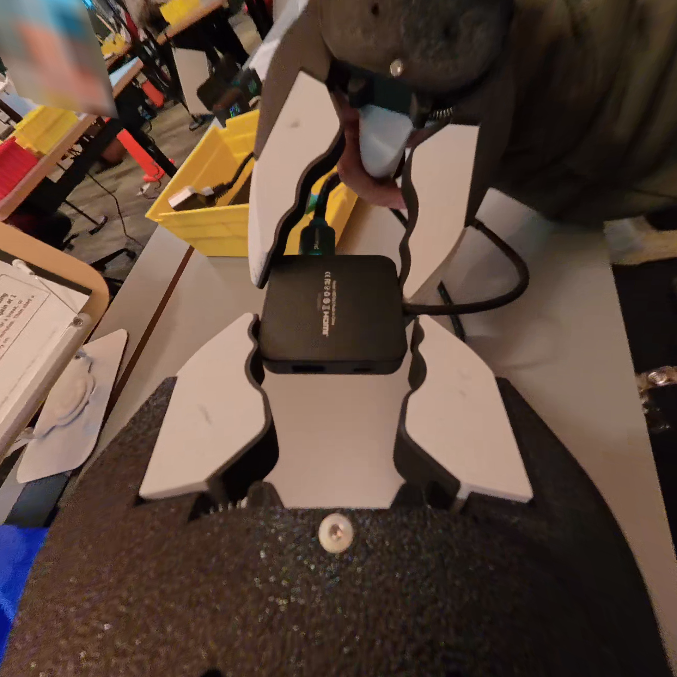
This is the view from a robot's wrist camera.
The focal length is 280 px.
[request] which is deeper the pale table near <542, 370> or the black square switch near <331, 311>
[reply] the pale table
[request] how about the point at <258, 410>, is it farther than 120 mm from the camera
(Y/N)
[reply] N
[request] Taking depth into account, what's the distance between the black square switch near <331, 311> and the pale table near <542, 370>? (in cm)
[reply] approx. 19.9 cm
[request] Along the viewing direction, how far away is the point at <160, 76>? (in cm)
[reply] approx. 348.9 cm
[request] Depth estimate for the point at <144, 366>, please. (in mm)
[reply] approx. 433 mm
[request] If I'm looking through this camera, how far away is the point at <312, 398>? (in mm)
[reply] approx. 296 mm
